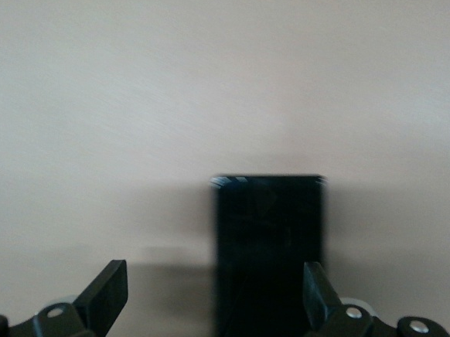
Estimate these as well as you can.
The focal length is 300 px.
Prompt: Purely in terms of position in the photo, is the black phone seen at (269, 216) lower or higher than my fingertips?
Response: Higher.

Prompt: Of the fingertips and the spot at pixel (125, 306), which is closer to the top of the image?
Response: The fingertips.

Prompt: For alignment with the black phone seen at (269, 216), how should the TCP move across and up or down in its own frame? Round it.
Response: Right 1 in / up 1 in.

